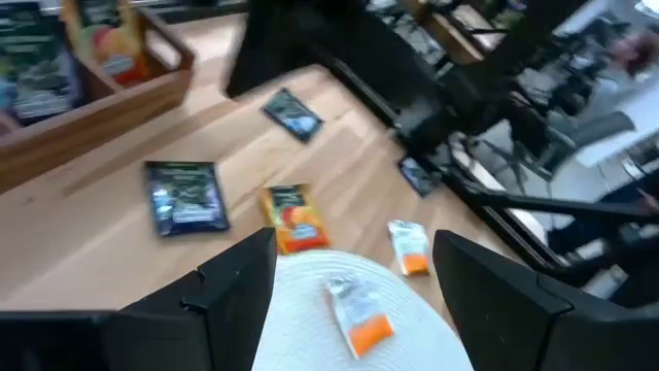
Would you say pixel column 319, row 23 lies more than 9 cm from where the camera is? yes
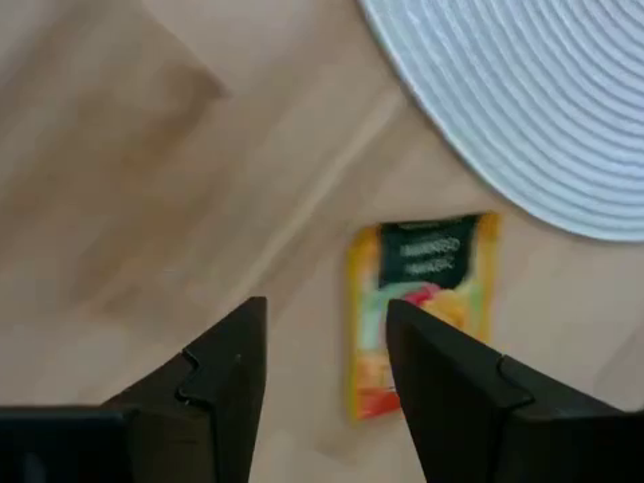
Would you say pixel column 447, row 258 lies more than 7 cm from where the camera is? yes
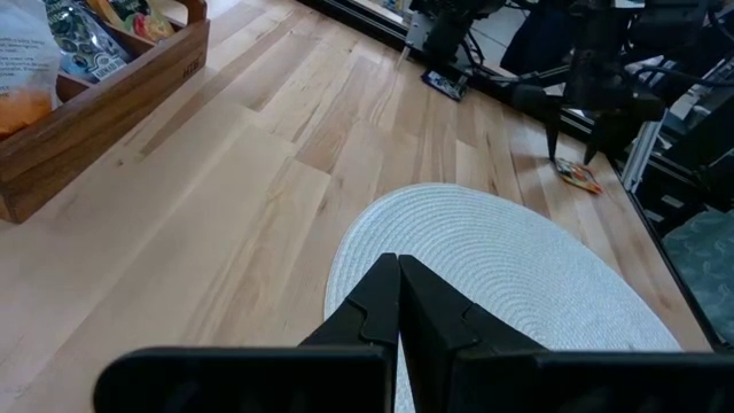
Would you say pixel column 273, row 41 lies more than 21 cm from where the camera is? yes
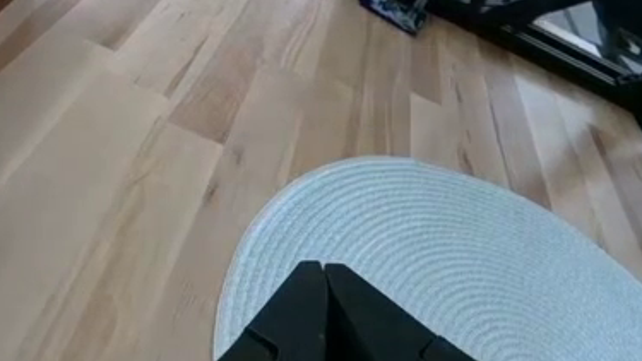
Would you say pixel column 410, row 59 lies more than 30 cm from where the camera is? yes
